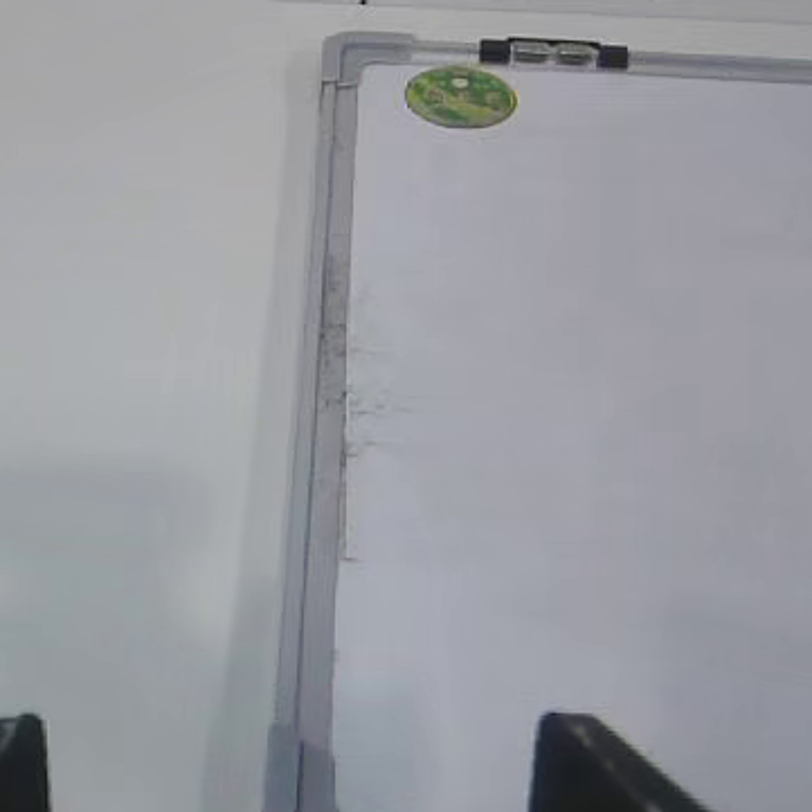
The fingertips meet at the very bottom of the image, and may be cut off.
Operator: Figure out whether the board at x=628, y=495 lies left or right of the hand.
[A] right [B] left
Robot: [A] right
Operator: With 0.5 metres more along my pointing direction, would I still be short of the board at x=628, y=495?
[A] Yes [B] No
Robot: [B] No
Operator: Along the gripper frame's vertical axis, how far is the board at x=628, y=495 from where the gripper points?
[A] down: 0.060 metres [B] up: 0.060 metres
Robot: [A] down: 0.060 metres
